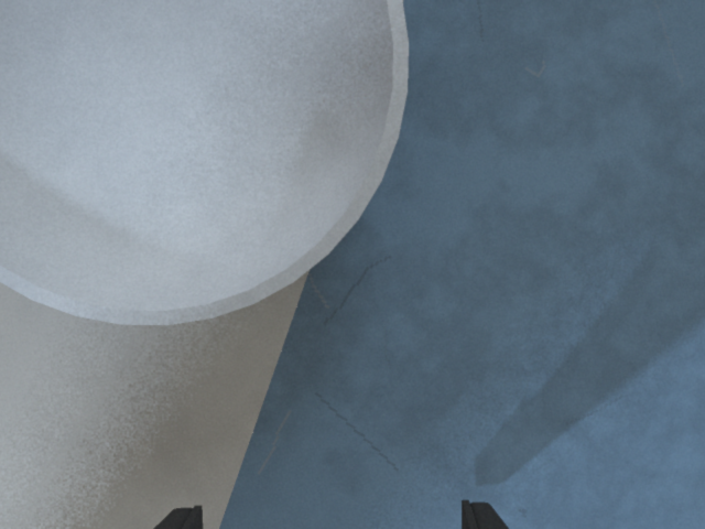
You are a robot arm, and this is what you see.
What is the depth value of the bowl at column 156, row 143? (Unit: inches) 6.0 inches, roughly.
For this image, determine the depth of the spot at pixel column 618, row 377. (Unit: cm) Estimated at 15.9 centimetres.
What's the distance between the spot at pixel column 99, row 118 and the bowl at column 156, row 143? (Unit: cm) About 1.4 centimetres, straight-line.
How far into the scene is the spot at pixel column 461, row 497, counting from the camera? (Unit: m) Looks like 0.164 metres.
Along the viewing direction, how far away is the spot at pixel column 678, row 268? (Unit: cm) Estimated at 15.6 centimetres.
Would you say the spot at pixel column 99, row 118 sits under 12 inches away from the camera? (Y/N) Y
